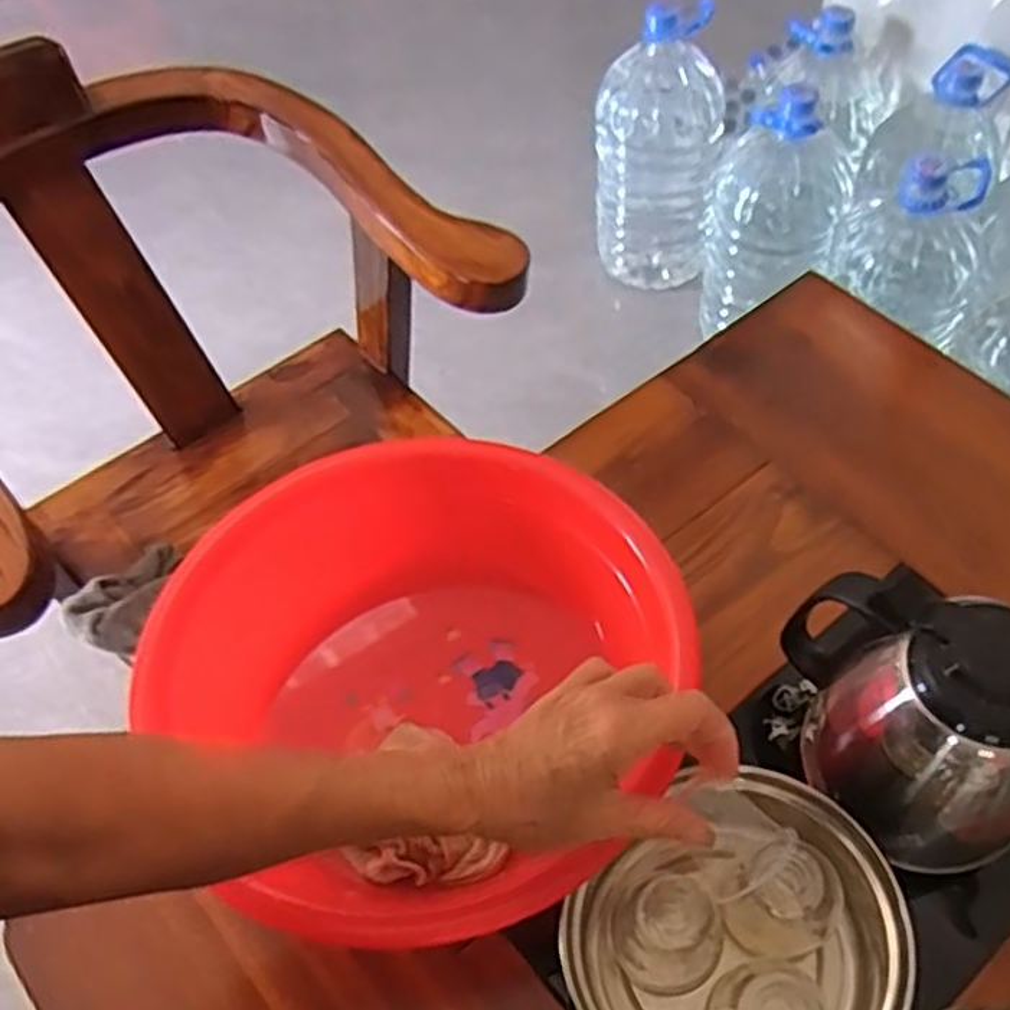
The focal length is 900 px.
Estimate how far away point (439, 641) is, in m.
0.488
